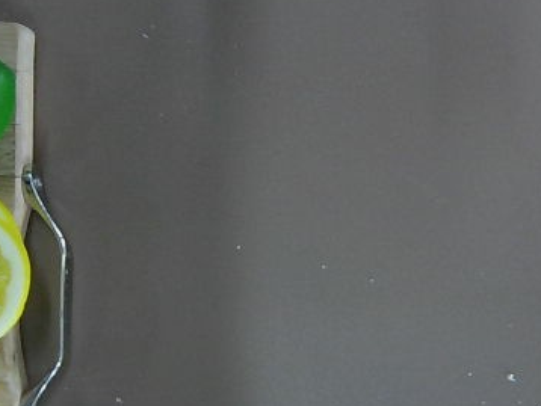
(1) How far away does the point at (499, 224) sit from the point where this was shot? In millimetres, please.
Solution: Its depth is about 307 mm.
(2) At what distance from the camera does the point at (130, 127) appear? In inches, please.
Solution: Roughly 12.3 in from the viewpoint.
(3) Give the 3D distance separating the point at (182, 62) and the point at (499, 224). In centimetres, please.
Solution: Around 15.8 cm.
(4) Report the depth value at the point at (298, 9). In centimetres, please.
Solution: Depth: 30.5 cm.
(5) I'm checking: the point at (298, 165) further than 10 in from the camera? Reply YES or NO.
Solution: YES
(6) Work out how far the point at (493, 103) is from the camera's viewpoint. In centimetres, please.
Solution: About 30.3 cm.
